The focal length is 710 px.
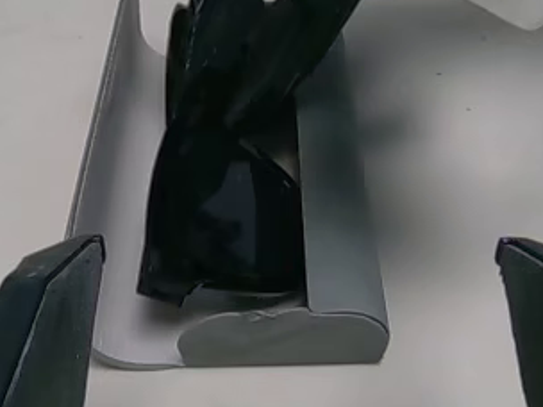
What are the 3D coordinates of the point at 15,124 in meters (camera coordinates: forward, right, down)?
(0.279, -0.103, -0.032)

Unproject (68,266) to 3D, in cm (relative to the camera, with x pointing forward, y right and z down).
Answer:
(10.6, -3.1, 1.0)

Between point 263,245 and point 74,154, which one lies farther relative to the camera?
point 74,154

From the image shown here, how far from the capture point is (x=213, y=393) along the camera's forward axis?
193 mm

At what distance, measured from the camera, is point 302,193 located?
0.688 feet

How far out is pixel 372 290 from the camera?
0.189m

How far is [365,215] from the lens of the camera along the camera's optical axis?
8.15 inches

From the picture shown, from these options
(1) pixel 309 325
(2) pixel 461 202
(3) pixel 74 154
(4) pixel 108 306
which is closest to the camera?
(1) pixel 309 325

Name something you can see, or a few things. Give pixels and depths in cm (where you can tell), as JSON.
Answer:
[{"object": "black sunglasses", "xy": [224, 207], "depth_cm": 20.3}, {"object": "grey glasses case", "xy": [343, 256]}]

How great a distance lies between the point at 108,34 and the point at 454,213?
17.9 centimetres

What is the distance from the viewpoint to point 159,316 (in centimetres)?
20.9

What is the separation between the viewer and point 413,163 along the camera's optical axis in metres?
0.252

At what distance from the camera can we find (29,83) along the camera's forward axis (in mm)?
298

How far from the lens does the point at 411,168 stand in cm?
25.0

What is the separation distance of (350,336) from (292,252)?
0.094 feet

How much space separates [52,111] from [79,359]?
0.196 m

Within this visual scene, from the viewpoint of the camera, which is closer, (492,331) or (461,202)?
(492,331)

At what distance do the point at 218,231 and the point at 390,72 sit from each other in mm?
127
